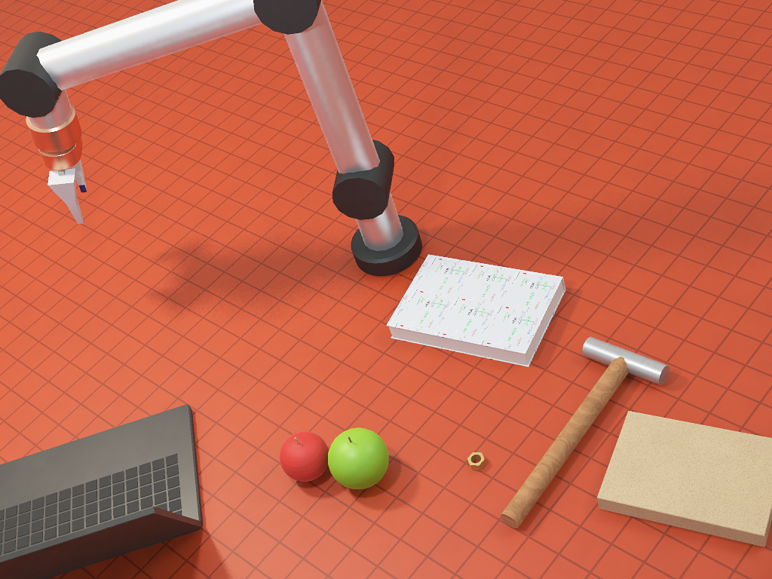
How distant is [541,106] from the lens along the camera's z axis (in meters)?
1.87

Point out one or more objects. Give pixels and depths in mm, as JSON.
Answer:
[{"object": "laptop", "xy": [99, 495], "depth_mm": 1512}, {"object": "hammer", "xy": [582, 420], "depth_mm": 1389}]

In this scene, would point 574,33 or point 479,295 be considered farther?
point 574,33

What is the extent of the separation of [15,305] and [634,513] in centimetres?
107.1

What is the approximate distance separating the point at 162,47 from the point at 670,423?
0.78 m

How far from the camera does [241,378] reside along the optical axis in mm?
1613

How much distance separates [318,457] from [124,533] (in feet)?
0.83

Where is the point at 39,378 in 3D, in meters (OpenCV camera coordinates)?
(-0.523, 0.135, 1.718)

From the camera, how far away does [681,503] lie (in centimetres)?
127.7

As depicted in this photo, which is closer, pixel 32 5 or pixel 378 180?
pixel 378 180

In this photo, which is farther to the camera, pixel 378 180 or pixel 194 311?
pixel 194 311

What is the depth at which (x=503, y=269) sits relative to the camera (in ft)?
5.24

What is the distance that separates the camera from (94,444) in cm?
157.9

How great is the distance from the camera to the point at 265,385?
159.3 centimetres

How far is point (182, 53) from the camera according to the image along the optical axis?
2280 mm

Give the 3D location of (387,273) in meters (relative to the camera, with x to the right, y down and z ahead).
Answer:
(0.002, -0.024, 1.677)

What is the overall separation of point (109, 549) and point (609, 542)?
23.63 inches

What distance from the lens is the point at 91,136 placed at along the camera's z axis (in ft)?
7.05
